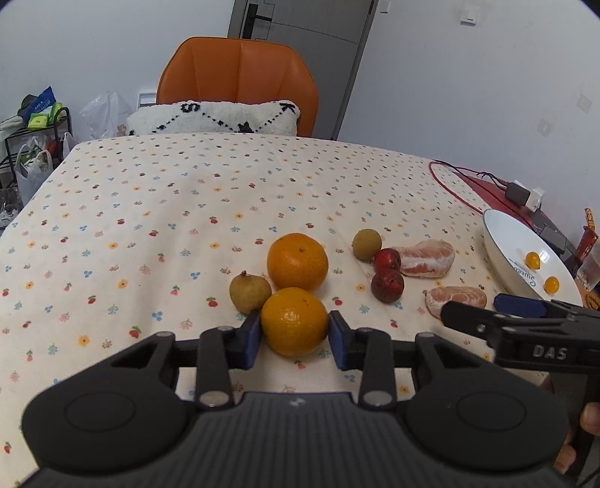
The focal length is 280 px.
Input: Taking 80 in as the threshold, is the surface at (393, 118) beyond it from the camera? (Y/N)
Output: N
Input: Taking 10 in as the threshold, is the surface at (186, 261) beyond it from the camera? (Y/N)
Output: N
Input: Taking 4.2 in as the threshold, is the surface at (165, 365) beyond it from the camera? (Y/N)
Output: N
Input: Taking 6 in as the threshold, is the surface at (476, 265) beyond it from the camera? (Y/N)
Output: Y
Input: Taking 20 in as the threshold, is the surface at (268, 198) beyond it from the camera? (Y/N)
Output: N
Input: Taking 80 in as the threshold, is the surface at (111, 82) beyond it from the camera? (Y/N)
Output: N
